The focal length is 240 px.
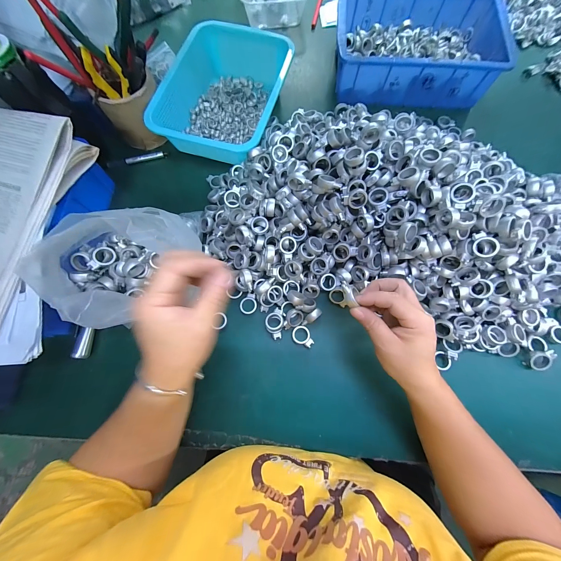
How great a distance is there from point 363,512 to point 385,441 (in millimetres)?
146

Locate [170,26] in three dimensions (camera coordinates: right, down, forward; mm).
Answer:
(-255, -592, 558)

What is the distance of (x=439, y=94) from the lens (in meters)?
0.454

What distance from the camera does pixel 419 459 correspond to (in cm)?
30.5

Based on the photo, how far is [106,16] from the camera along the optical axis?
0.389m

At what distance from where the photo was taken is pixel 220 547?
0.522 feet

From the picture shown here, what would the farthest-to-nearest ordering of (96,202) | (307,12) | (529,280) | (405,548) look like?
1. (307,12)
2. (96,202)
3. (529,280)
4. (405,548)

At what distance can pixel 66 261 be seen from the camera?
0.306 m

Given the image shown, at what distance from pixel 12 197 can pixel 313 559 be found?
458 millimetres

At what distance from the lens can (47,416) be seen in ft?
1.246

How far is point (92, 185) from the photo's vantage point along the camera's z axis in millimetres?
366

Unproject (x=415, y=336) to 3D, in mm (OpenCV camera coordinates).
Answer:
(135, 57, 240)

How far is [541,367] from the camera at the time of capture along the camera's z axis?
0.331 metres

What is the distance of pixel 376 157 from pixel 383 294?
0.683 ft

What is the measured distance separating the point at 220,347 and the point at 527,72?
2.684 feet

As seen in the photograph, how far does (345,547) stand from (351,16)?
0.794 m

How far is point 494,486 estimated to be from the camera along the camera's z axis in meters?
0.225

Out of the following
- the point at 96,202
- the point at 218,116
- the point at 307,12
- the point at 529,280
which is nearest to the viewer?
the point at 529,280

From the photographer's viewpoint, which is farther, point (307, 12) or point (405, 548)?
point (307, 12)

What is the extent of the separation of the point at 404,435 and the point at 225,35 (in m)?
0.716

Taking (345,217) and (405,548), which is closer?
(405,548)

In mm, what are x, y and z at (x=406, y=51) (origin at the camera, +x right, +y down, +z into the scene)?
(239, -435, 455)

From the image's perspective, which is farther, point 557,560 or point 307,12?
point 307,12
